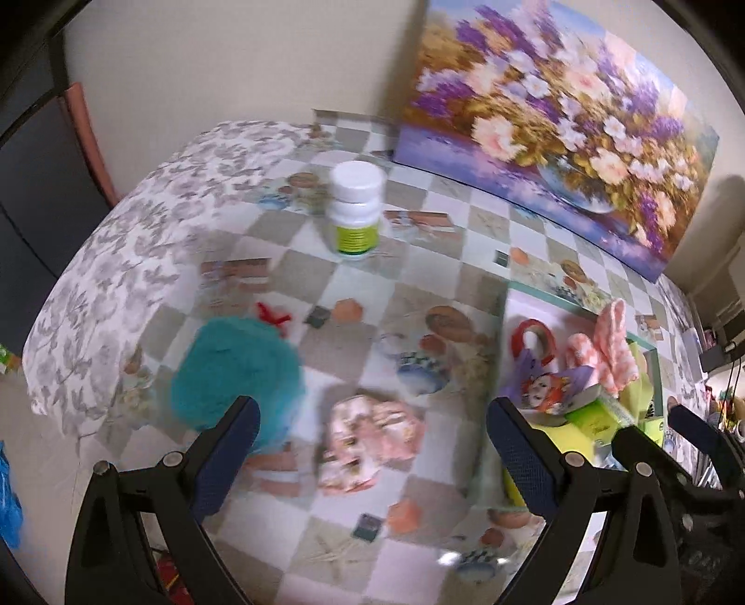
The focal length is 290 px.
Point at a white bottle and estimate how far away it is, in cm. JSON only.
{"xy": [355, 214], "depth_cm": 25.3}
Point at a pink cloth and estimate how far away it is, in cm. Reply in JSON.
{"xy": [368, 438], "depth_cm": 19.9}
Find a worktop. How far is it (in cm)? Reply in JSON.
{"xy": [419, 549], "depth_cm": 17.9}
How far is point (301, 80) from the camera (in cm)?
41.3
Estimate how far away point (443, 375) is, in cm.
25.8
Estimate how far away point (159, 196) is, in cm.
36.1
